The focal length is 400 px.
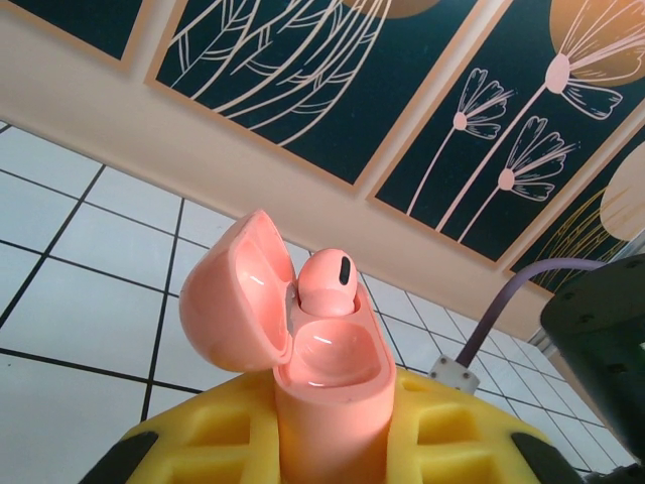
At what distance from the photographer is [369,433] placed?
0.063 metres

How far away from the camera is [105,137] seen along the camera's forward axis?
51.4 cm

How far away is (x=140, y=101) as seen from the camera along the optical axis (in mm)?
500

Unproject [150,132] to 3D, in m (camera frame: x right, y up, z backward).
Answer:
(-0.224, 0.147, -0.522)

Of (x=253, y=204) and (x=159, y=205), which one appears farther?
(x=253, y=204)

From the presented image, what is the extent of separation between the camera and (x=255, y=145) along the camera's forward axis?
22.02 inches

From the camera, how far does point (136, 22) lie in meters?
0.457

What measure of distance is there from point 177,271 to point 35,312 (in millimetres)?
137

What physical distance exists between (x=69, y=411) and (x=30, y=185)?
0.251 m

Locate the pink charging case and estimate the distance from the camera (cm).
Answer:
(333, 387), 6.6 cm

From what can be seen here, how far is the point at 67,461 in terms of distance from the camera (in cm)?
21.6

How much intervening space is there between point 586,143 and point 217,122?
0.606m

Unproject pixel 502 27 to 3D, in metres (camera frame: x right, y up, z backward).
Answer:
(0.250, 0.298, -0.543)

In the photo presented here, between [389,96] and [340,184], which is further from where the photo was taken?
[340,184]

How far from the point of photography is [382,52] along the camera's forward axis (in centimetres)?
52.9

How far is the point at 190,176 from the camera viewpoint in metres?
0.564

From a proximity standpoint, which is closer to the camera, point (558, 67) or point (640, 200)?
point (558, 67)

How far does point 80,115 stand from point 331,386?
0.554 m

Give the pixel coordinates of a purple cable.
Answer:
(494,314)
